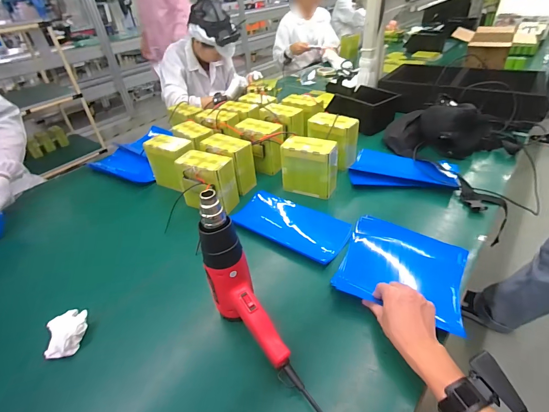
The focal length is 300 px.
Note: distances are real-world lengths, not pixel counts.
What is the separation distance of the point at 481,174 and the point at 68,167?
8.078 feet

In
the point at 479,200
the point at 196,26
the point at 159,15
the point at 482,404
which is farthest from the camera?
the point at 159,15

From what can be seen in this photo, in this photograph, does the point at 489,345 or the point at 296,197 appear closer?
the point at 296,197

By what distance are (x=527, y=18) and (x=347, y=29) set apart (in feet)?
3.76

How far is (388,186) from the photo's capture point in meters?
0.85

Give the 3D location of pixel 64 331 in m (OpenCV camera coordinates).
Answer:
(-0.378, 0.226, 0.543)

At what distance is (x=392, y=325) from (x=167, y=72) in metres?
1.36

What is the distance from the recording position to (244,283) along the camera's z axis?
1.703ft

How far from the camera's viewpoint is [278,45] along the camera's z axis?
1941mm

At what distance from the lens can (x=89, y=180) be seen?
3.365 feet

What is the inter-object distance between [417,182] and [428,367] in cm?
54.6

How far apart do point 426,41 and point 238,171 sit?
1.94 meters

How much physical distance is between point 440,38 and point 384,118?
1.42 m

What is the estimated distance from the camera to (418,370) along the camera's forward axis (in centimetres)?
42.0

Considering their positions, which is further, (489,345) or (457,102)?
(489,345)

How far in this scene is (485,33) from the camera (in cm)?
165.1

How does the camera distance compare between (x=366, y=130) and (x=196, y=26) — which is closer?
(x=366, y=130)

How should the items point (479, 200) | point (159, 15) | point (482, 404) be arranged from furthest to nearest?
point (159, 15), point (479, 200), point (482, 404)

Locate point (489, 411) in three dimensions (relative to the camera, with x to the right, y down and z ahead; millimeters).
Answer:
(262, 251, 369)

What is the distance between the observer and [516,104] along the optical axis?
1.00 metres

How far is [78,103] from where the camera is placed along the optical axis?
232.3 centimetres

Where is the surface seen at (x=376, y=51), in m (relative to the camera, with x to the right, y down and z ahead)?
(0.413, -0.627, 1.229)

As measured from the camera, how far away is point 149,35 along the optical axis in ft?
6.66
